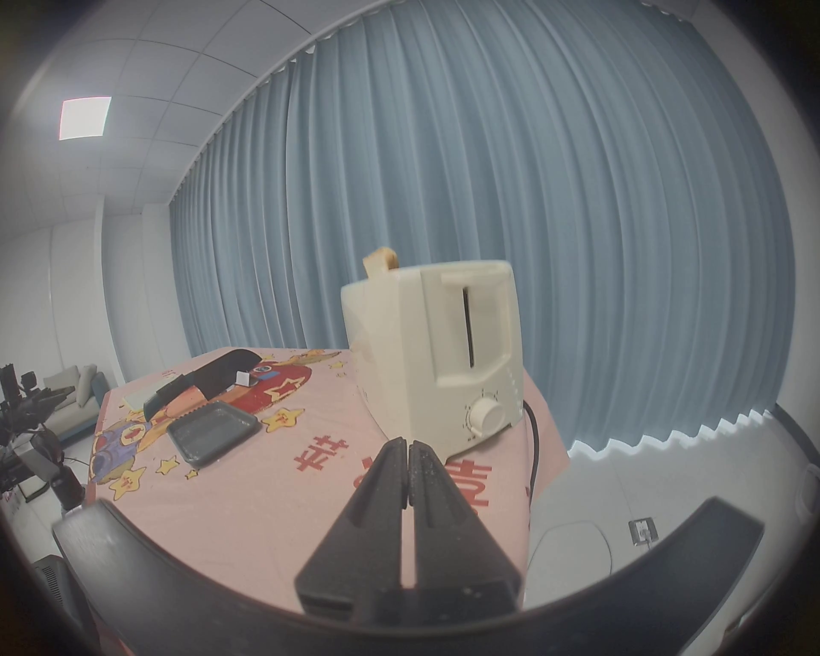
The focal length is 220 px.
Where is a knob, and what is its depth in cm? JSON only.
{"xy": [485, 416], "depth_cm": 15.7}
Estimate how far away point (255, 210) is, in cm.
126.6
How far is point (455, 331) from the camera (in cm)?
15.9
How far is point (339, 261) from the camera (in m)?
1.150
